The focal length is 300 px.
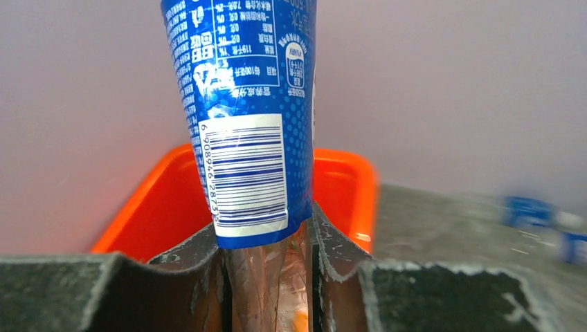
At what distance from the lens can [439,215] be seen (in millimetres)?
689

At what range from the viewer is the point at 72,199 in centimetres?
32.6

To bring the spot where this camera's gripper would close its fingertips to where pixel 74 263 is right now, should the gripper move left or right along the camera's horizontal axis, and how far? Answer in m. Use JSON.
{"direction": "left", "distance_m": 0.019}

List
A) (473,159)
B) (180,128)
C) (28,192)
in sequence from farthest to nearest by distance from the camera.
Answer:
(473,159)
(180,128)
(28,192)

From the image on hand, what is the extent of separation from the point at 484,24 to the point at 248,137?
0.52 m

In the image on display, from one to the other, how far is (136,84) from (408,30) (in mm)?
434

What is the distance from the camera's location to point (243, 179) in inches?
3.42

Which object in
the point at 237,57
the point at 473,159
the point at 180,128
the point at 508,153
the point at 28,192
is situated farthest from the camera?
the point at 473,159

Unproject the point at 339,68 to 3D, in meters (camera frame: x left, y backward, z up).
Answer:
(-0.096, -0.615, 0.204)

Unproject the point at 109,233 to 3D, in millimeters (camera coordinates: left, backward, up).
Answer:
(215, -349, -77)

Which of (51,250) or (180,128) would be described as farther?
(180,128)

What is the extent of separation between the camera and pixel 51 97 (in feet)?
0.96

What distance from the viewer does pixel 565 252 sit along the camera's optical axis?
547mm

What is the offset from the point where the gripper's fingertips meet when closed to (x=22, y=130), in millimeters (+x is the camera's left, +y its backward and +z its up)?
(246, -126, 52)

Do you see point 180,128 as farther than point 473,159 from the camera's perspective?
No

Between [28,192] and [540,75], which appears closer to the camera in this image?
[28,192]

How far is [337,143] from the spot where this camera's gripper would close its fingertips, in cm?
64.4

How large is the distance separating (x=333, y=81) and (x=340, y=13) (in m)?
0.14

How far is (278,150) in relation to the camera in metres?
0.09

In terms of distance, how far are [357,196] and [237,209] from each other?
25.1 cm

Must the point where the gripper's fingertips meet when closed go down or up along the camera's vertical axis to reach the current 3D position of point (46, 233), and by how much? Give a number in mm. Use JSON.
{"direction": "down", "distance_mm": 51}

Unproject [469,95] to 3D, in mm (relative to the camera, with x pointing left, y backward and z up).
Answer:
(-319, -534, 131)

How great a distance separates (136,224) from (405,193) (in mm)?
609

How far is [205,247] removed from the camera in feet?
0.29

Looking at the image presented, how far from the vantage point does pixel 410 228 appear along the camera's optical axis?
684mm

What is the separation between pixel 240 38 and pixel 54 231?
0.35 meters

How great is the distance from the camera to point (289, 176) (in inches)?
3.66
